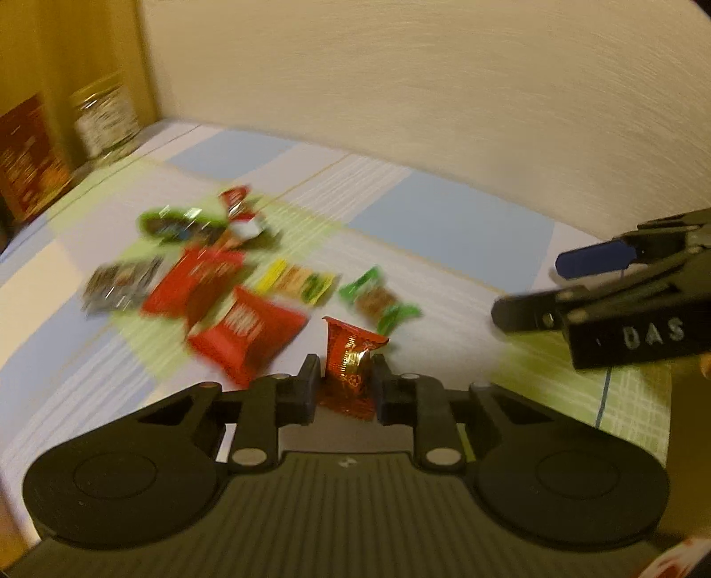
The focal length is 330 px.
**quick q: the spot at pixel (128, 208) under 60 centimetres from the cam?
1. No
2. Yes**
2. Yes

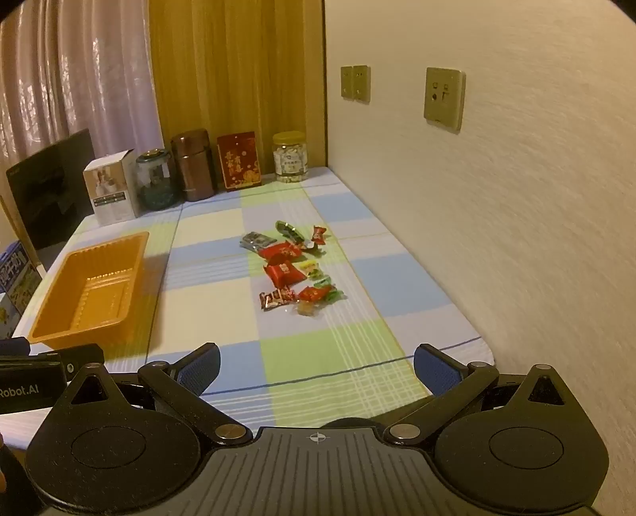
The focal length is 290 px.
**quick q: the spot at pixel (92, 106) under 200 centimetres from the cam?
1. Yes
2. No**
1. Yes

